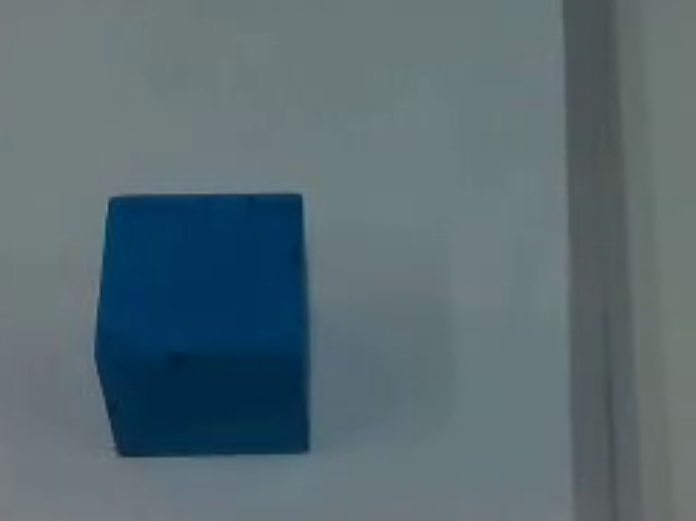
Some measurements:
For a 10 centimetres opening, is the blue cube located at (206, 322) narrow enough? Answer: Yep.
